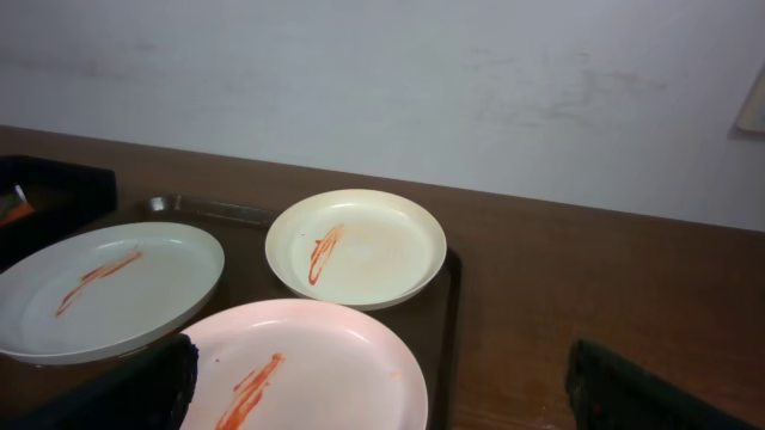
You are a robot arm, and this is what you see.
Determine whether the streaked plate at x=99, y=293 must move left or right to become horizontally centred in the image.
Right

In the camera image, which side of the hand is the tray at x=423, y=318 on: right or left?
Right

